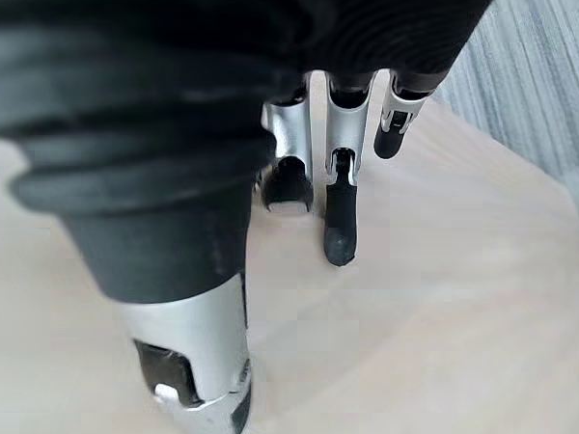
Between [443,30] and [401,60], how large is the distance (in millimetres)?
12

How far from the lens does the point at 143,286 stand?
0.05m

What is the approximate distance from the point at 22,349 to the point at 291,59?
123 millimetres

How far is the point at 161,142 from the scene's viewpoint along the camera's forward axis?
4.3 cm

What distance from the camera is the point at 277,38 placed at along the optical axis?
5.2 centimetres

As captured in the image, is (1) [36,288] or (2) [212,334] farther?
(1) [36,288]

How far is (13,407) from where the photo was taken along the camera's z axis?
8.8cm

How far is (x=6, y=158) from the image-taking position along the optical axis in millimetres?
118

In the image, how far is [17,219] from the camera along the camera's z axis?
0.373 ft

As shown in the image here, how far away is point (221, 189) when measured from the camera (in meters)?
0.05

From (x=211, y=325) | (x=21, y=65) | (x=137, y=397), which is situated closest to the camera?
(x=21, y=65)

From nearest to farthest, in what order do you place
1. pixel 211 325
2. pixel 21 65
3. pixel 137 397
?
pixel 21 65, pixel 211 325, pixel 137 397

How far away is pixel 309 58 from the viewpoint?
0.212 ft

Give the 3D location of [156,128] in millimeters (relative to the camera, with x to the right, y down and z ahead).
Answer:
(-18, -12, 42)

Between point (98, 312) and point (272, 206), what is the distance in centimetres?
7.5

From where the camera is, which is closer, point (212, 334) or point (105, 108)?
point (105, 108)

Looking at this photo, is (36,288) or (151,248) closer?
(151,248)

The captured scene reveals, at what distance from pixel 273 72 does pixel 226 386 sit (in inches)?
2.60

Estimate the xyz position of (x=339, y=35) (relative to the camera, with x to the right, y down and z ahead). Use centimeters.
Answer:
(1.0, -3.5, 6.1)

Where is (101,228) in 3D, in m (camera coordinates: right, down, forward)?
(-0.029, 0.002, 0.047)

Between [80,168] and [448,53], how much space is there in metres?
0.09

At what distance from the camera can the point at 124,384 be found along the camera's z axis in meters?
0.10

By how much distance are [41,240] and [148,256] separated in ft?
0.32
